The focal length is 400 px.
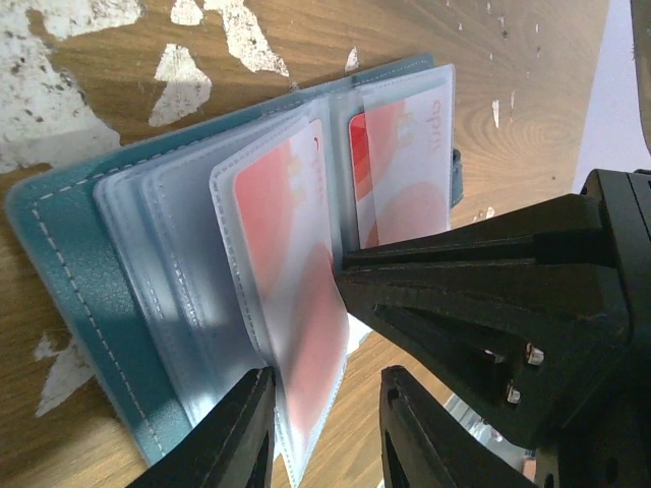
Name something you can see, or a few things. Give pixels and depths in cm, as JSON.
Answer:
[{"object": "card holder", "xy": [66, 264], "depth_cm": 7.4}]

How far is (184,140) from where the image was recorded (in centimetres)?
8.9

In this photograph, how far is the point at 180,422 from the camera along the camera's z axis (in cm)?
10.0

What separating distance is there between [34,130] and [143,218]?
2.3 centimetres

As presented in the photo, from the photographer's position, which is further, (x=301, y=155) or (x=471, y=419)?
(x=471, y=419)

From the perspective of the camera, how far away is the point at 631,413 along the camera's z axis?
93 millimetres

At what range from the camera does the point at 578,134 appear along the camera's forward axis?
52.8 cm

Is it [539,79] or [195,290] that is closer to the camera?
[195,290]

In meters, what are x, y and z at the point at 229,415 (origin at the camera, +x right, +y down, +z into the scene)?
(-0.017, 0.029, 0.070)

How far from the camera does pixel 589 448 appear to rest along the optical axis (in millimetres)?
107

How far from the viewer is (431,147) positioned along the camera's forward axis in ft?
0.51

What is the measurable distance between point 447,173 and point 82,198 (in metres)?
0.14

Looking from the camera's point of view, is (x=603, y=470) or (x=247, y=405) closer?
(x=247, y=405)

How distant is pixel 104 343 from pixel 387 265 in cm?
8.5

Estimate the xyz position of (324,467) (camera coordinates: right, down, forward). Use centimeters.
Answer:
(0.0, 9.6, 17.3)

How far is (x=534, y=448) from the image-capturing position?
0.13 meters

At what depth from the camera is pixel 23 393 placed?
0.08m

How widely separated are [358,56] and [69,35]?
0.294ft
